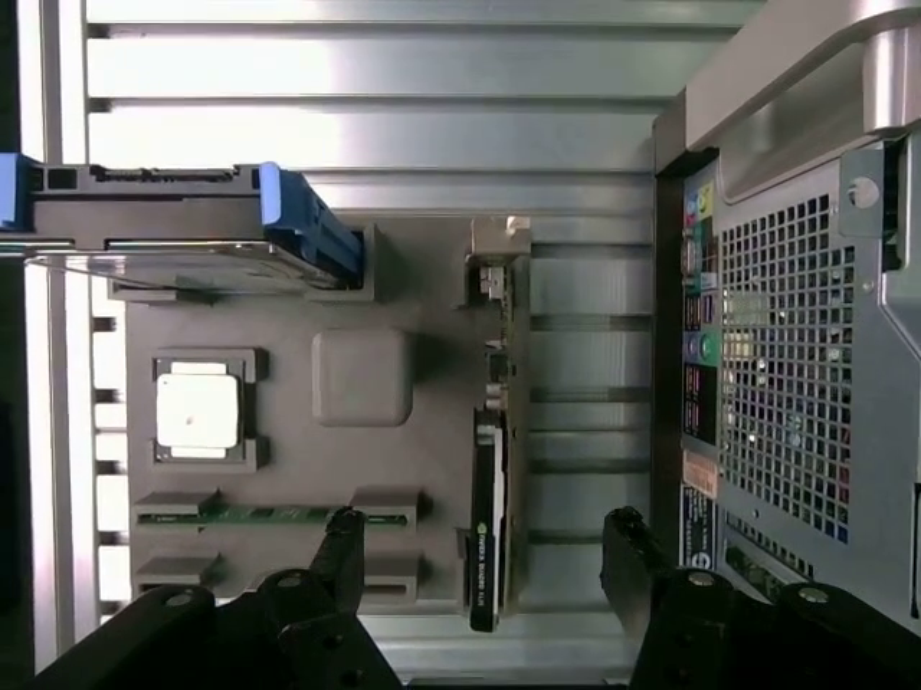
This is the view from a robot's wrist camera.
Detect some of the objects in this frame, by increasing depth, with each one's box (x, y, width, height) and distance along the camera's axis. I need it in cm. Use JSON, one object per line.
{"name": "green RAM module", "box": [138, 505, 271, 23], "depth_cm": 28.6}
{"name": "gray motherboard fixture", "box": [0, 155, 530, 476], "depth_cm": 30.4}

